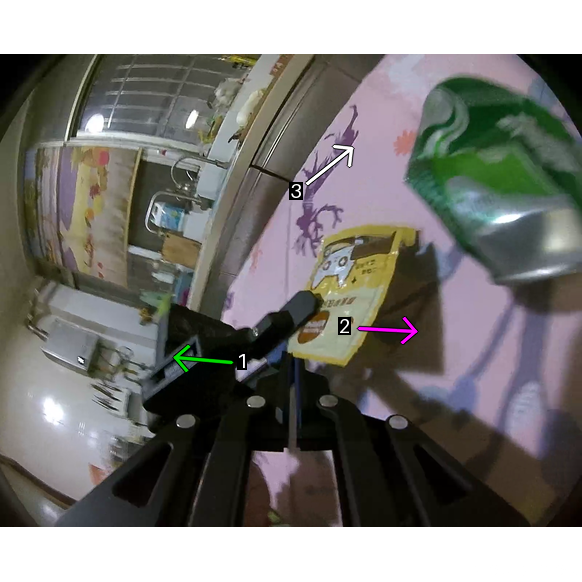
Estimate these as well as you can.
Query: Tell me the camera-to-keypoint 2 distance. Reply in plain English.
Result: Looking through the camera, keypoint 2 is about 118 millimeters away.
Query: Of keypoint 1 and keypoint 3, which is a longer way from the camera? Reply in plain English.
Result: Of keypoint 1 and keypoint 3, the one sitting further away is keypoint 3.
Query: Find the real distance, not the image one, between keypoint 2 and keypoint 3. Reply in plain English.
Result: As the crow flies, keypoint 2 to keypoint 3 is 224 millimeters.
